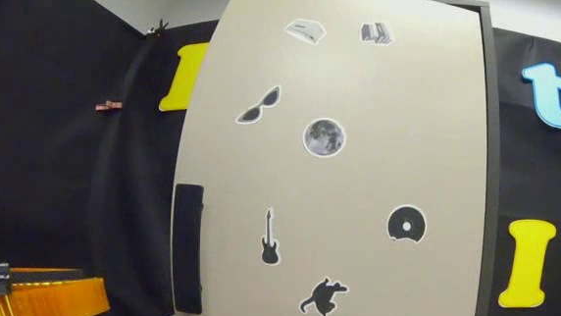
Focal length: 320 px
I'm trying to figure out if pixel <519, 85> or pixel <420, 85> is closer to the camera. Which?
pixel <420, 85>
What's the depth of pixel <434, 171> in this frame? (in centimeters)
31.9 centimetres
Pixel <432, 38> vs pixel <313, 312>: is the first one farther from the camera?
yes
